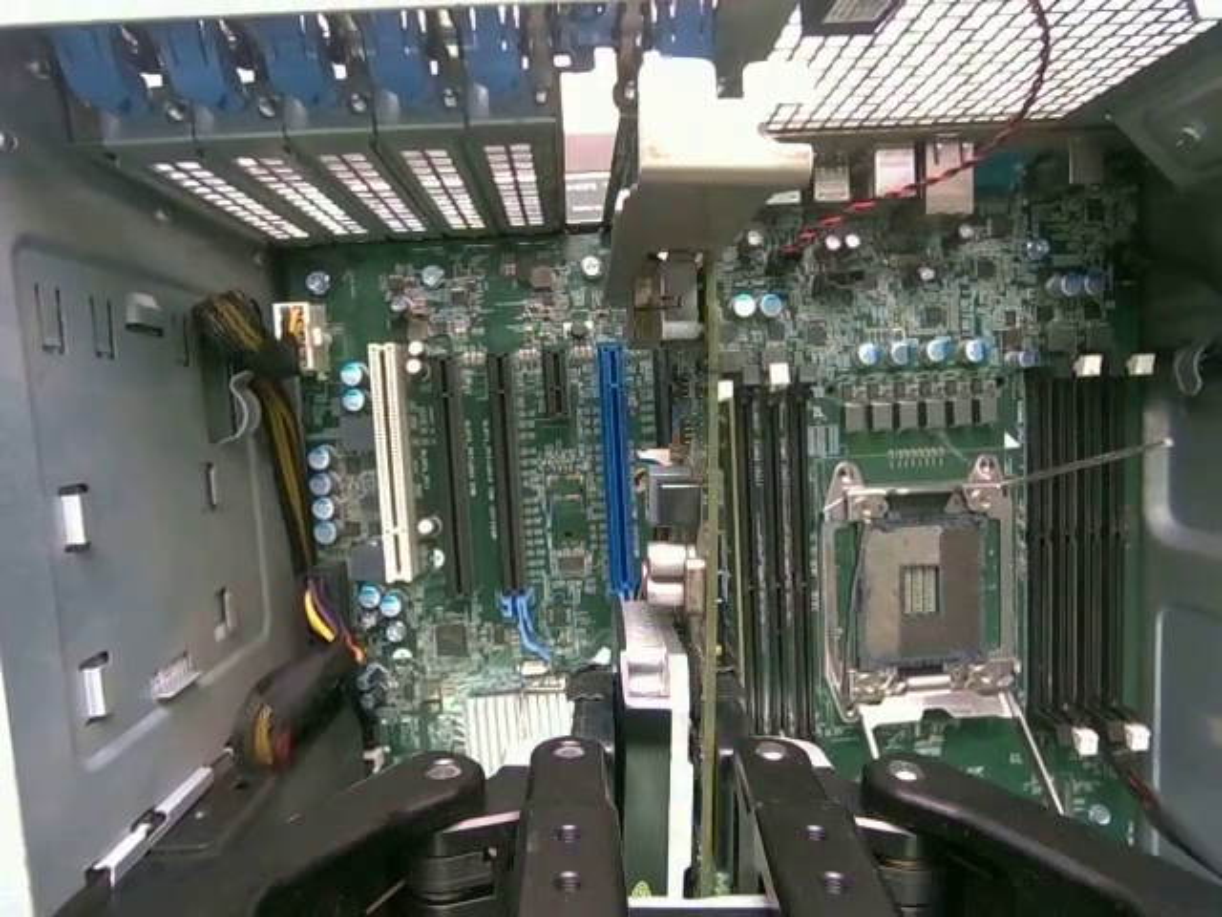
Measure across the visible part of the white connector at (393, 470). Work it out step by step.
Real span ≈ 8.4 cm
Opposite edges: (386, 345), (401, 582)
Apparent span = √((401 - 386)² + (582 - 345)²) = 237 px
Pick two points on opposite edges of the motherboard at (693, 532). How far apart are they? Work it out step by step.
Real span ≈ 31.7 cm
Opposite edges: (332, 559), (1137, 499)
Apparent span = √((1137 - 332)² + (559 - 499)²) = 807 px
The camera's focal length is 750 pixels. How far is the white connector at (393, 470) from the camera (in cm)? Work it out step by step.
Distance from the camera = focal length × real span / apparent span = 750 × 8.4 / 237 = 26.6 cm
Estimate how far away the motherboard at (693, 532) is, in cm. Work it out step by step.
Distance from the camera = focal length × real span / apparent span = 750 × 31.7 / 807 = 29.5 cm
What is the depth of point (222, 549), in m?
0.23
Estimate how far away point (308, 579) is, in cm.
26.1
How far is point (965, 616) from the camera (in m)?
0.29
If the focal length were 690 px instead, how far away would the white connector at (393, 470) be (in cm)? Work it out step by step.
Distance from the camera = focal length × real span / apparent span = 690 × 8.4 / 237 = 24.5 cm
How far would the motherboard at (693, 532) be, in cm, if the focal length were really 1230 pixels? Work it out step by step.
Distance from the camera = focal length × real span / apparent span = 1230 × 31.7 / 807 = 48.3 cm
